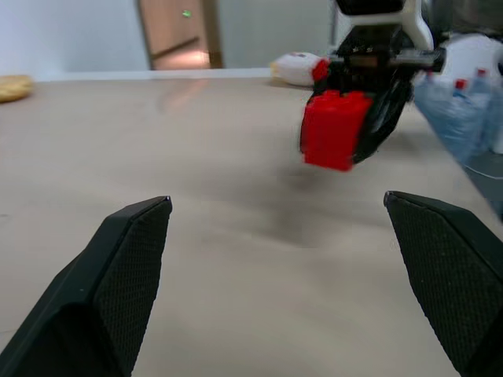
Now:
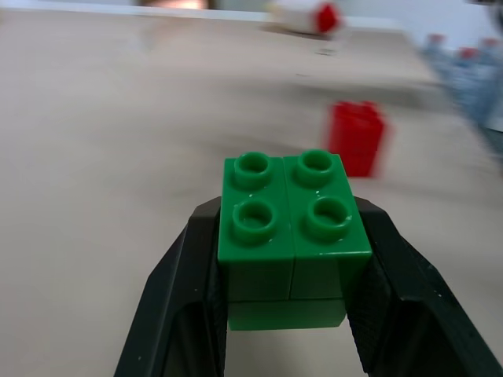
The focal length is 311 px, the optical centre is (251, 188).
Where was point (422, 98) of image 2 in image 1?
[412, 140]
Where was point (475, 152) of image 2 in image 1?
[461, 187]
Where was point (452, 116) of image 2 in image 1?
[439, 155]
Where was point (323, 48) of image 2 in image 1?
hidden
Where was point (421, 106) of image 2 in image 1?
[411, 147]
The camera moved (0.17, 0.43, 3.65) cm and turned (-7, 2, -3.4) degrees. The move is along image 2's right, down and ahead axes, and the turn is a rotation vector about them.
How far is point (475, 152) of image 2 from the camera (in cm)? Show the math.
In image 1: (461, 187)
Lens distortion: small
With the camera's turn undone = (461, 187) rotated by (7, -2, 3.4) degrees = (447, 161)
Shift in x = 447 - 475 = -28 px
Pixels from centre = 447 - 251 = 196 px
Depth = (focal length * move right - pixels from centre * move ahead) / shift = (311 * 0.17 - 196 * 3.65) / (-28) = (52.87 - 715.4) / (-28) = -662.53 / (-28) = 23.7 cm
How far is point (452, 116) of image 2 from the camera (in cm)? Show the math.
In image 1: (439, 155)
Lens distortion: small
With the camera's turn undone = (439, 155) rotated by (7, -2, 3.4) degrees = (430, 128)
Shift in x = 430 - 452 = -22 px
Pixels from centre = 430 - 251 = 179 px
Depth = (focal length * move right - pixels from centre * move ahead) / shift = (311 * 0.17 - 179 * 3.65) / (-22) = (52.87 - 653.35) / (-22) = -600.48 / (-22) = 27.3 cm
